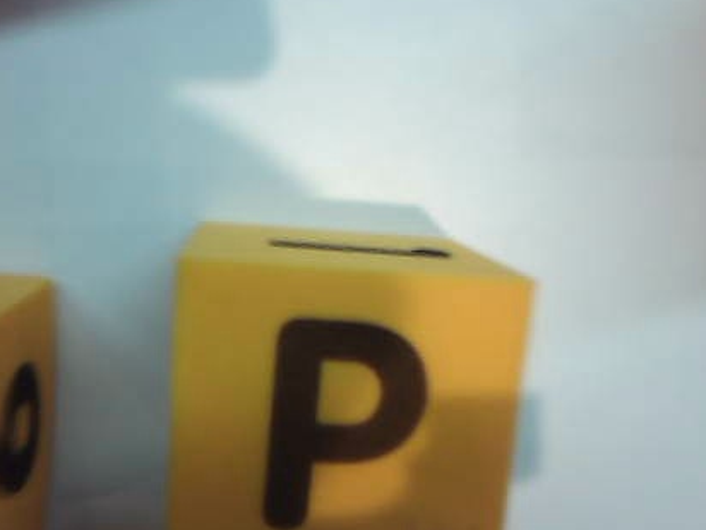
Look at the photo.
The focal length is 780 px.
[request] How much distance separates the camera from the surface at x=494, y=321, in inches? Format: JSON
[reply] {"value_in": 4.3}
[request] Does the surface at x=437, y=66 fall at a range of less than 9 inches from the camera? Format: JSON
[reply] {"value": true}
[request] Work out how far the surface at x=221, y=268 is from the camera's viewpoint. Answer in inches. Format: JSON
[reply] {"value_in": 4.0}
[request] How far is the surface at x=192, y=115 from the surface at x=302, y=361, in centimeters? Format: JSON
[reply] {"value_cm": 6.6}
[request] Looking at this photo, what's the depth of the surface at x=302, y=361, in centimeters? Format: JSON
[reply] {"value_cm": 10.6}
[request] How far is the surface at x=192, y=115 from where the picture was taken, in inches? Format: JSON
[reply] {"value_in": 5.9}
